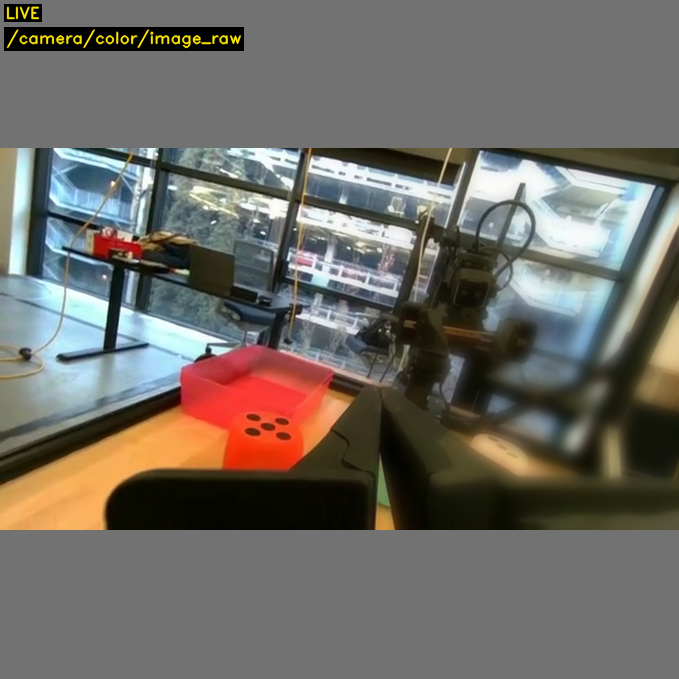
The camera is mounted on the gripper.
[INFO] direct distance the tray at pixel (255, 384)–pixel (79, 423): 1 ft
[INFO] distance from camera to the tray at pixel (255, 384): 2 ft
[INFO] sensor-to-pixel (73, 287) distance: 10 ft
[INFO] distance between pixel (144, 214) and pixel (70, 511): 10 ft
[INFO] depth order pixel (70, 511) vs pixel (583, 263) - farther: pixel (583, 263)
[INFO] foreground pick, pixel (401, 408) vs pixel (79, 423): pixel (401, 408)
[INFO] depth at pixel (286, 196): 8 ft
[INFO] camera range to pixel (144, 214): 9 ft
